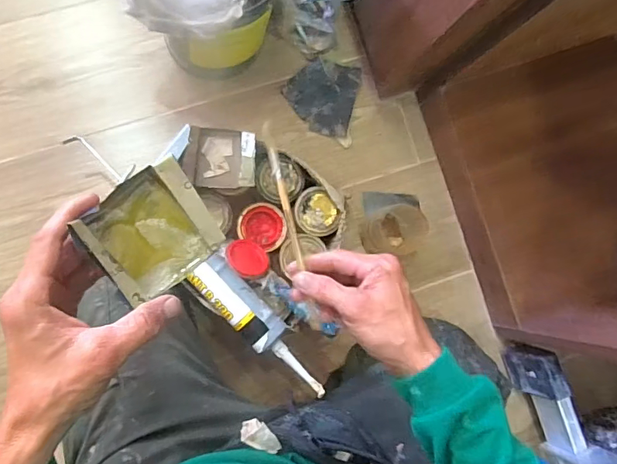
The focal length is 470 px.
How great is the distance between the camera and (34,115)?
0.706m

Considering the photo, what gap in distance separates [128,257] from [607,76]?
33.50 inches

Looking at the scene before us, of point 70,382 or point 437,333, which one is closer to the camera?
point 70,382

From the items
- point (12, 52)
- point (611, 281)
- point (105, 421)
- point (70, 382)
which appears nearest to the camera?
point (70, 382)

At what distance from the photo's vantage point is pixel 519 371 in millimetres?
844

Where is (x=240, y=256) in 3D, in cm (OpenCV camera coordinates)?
(-10.1, 3.6, 67.3)

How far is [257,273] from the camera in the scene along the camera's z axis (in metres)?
0.669

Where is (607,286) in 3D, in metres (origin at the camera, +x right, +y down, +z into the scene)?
(0.521, 0.100, 0.909)

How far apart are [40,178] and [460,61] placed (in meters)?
0.671

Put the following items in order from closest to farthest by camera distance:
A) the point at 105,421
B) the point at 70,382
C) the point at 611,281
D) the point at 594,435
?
the point at 70,382 < the point at 105,421 < the point at 594,435 < the point at 611,281

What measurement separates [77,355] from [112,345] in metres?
0.021

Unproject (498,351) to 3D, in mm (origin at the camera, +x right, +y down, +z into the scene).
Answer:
(325, 210, 864)

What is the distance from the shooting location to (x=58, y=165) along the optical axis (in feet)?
2.425

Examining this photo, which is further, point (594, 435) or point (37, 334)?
point (594, 435)

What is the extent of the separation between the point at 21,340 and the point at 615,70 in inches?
37.17

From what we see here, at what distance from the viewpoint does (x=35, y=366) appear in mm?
253

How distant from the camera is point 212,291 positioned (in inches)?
23.65

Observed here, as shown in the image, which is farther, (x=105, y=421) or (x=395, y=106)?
(x=395, y=106)

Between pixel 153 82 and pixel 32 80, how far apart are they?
190 mm

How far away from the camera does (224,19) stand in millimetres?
567

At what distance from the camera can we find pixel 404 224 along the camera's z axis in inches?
32.74

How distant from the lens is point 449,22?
23.54 inches

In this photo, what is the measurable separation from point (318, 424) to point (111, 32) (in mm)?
705
